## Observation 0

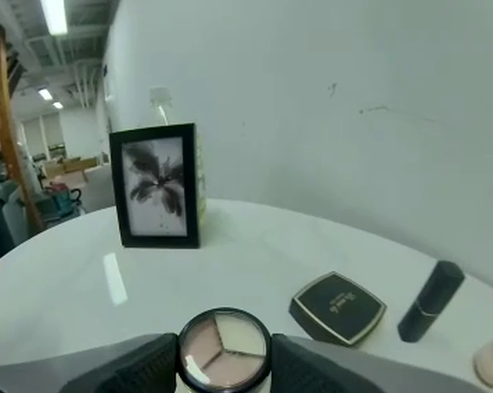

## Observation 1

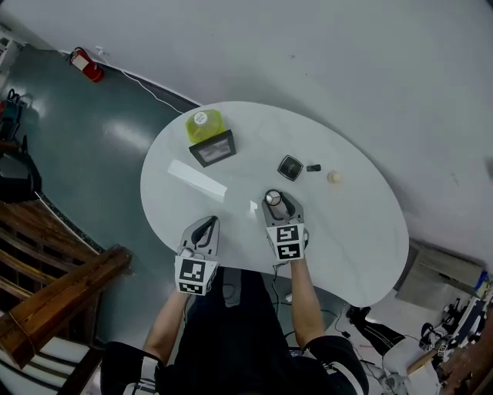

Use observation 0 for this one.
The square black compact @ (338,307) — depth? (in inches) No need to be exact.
About 6 inches from the camera.

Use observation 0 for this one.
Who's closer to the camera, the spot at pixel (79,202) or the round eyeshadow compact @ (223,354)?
Closer: the round eyeshadow compact @ (223,354)

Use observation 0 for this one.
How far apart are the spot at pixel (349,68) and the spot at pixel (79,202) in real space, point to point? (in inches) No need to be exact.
Just about 138 inches.

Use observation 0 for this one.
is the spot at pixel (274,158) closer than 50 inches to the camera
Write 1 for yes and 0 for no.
1

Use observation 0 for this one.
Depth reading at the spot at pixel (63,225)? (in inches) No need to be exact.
About 13 inches from the camera.

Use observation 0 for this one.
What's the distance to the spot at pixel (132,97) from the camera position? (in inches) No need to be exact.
Somewhere near 60 inches.

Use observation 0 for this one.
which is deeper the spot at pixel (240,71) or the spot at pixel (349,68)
The more distant is the spot at pixel (240,71).

